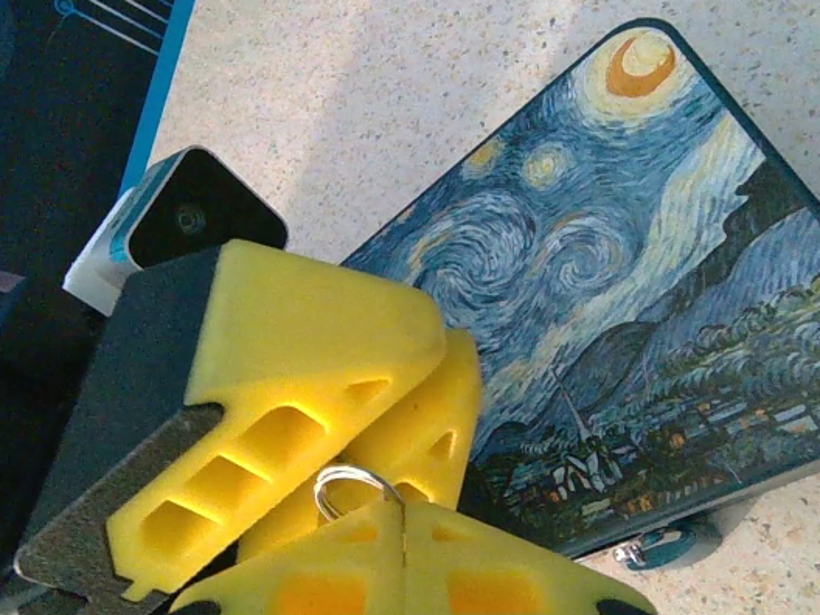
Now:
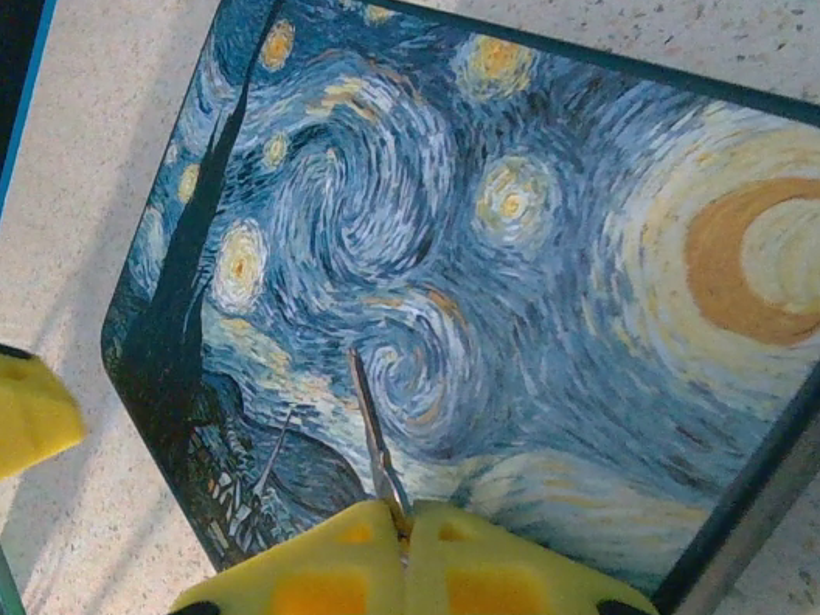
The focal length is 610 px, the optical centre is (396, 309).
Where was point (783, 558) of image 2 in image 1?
out of view
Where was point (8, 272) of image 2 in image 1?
hidden
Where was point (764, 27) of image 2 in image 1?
out of view
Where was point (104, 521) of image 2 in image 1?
hidden
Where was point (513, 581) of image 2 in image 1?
on the gripper
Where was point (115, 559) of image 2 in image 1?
out of view
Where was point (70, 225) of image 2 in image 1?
hidden
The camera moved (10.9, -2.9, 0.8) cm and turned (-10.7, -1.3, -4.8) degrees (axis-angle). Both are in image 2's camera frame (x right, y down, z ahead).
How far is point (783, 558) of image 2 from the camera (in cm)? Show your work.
In image 1: out of view, so can't triangulate
Depth: about 12.8 cm
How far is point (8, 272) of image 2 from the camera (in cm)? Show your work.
In image 1: hidden, so can't triangulate
Depth: about 53.4 cm
